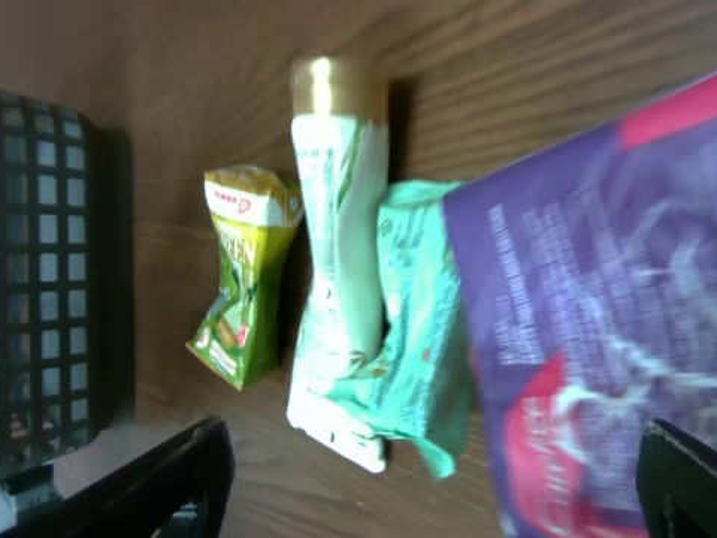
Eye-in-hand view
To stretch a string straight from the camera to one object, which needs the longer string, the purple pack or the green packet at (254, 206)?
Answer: The green packet
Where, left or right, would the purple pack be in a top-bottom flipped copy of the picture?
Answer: Right
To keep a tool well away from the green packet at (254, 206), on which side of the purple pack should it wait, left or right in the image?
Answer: Right
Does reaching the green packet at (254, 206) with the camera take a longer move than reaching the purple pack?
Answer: Yes
